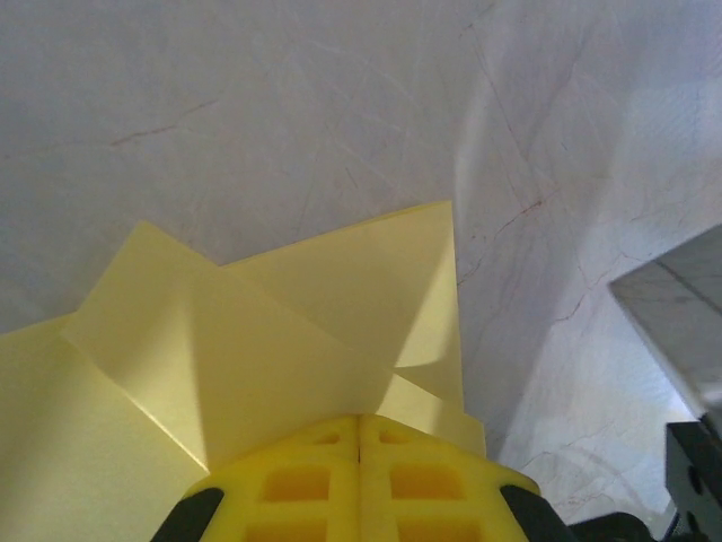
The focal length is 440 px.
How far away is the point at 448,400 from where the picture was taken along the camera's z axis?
11.2 cm

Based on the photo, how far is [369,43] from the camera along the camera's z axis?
0.277 feet

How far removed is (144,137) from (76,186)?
0.011 metres

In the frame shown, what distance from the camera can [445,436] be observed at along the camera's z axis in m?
0.114

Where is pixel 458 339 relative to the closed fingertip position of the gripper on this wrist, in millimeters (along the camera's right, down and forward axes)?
(25, -18, 19)

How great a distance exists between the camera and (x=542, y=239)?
142 mm

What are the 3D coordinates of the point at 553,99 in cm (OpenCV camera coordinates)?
(6.1, -5.3, 13.5)

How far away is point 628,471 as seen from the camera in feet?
0.820

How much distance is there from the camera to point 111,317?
0.191ft

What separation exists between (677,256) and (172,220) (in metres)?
0.084

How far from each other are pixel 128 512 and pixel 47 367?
0.026 m

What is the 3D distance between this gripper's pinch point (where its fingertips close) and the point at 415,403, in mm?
17

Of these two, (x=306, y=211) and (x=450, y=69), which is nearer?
(x=306, y=211)

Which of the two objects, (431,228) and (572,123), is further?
(572,123)

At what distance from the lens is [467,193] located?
11.2 cm

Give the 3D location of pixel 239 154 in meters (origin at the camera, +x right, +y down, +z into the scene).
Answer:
(-0.018, -0.019, 0.070)

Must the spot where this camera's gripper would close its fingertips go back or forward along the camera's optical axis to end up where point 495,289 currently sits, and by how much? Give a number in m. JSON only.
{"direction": "forward", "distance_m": 0.034}

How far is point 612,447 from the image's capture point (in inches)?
8.77

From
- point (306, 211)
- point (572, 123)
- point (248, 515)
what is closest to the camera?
point (248, 515)

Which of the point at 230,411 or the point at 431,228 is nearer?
the point at 230,411

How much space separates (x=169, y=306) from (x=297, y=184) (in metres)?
0.030

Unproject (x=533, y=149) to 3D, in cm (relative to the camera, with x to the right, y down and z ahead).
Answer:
(5.3, -3.6, 13.1)

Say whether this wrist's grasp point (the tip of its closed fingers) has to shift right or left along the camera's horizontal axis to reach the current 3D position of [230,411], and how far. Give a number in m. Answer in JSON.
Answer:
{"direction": "left", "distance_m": 0.021}

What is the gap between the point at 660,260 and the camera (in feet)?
0.257

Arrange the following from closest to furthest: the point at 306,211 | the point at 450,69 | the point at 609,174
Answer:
the point at 306,211 < the point at 450,69 < the point at 609,174

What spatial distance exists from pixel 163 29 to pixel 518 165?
0.099m

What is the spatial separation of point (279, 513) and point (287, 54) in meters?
0.070
